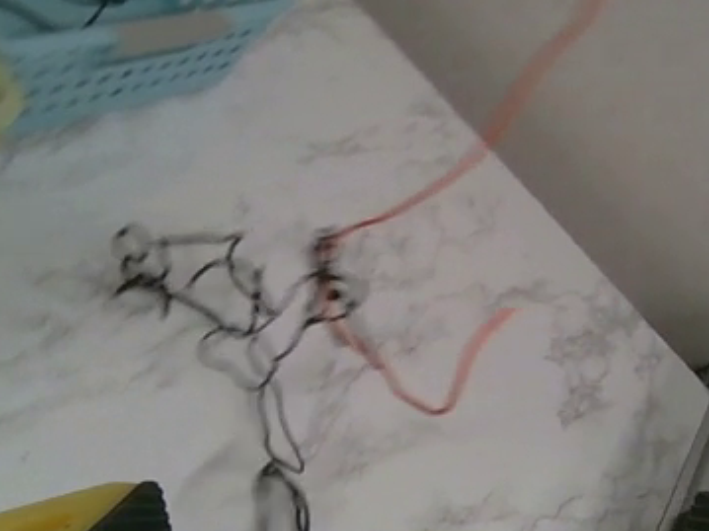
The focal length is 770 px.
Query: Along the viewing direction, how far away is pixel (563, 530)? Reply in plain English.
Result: From the lens, pixel (563, 530) is about 479 mm away.
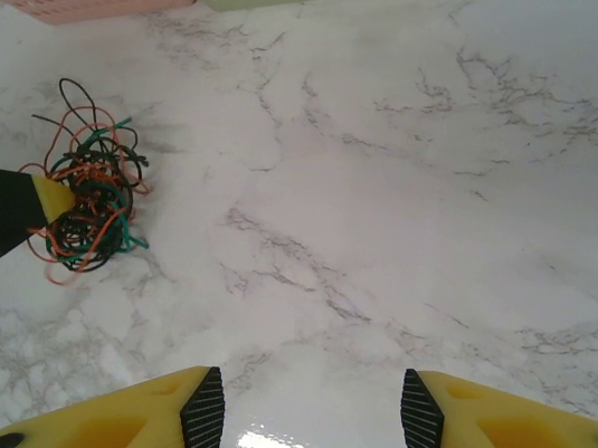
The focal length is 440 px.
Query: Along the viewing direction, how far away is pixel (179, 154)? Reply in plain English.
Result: From the lens, pixel (179, 154) is about 343 mm away.
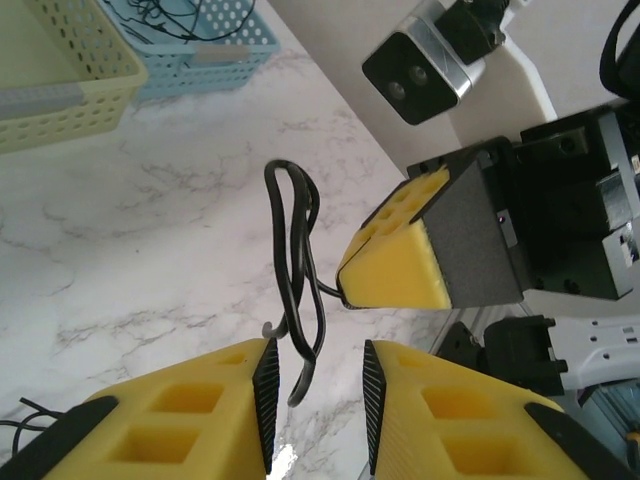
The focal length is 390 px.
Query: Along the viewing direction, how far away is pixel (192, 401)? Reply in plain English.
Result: From the lens, pixel (192, 401) is about 73 mm away.
